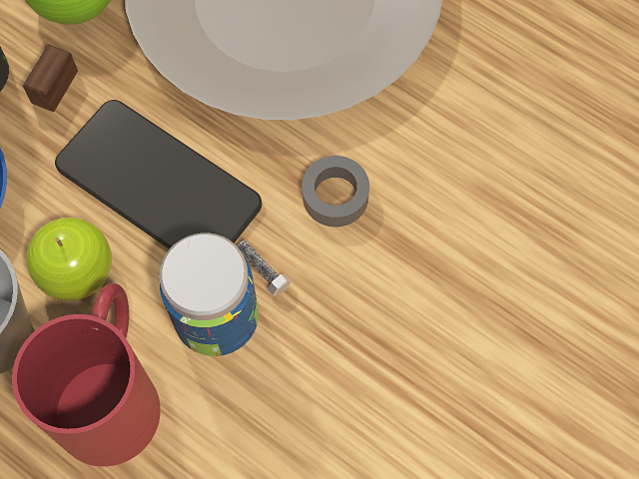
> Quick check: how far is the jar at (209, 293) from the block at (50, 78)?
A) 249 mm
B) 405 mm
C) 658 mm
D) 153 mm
A
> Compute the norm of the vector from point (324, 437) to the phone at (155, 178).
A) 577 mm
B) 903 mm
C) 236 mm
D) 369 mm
C
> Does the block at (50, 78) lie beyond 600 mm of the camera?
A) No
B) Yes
B
